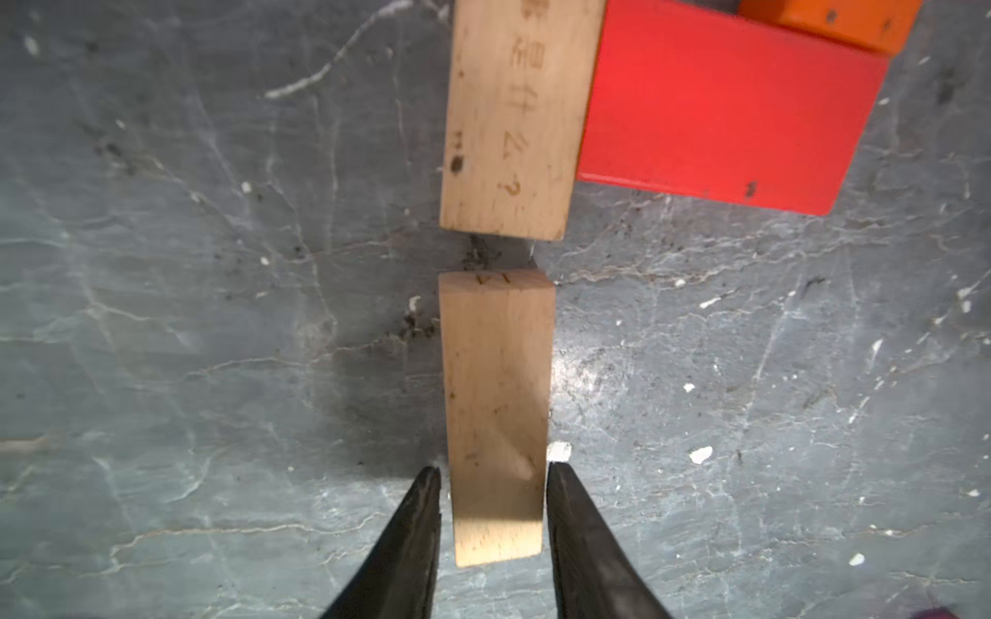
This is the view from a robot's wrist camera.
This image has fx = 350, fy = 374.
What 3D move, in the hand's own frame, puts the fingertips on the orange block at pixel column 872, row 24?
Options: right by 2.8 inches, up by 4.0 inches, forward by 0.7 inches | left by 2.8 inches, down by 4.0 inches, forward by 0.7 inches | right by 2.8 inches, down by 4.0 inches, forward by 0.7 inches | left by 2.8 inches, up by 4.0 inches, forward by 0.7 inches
right by 2.8 inches, up by 4.0 inches, forward by 0.7 inches
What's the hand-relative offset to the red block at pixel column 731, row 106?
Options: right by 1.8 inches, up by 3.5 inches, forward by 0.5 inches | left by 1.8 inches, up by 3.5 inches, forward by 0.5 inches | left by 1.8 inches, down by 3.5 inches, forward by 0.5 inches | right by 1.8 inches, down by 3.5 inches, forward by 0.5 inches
right by 1.8 inches, up by 3.5 inches, forward by 0.5 inches
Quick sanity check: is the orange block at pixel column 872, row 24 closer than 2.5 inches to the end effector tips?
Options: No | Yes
No
